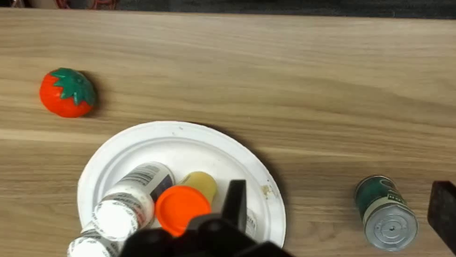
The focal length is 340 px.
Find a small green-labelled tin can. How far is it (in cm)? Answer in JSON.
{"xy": [388, 218], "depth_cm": 29.0}
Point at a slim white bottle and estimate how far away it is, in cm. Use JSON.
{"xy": [124, 210], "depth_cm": 28.4}
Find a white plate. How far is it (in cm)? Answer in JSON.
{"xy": [182, 144], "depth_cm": 34.8}
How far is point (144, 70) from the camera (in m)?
0.331
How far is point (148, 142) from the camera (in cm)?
34.1
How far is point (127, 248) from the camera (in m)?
0.102
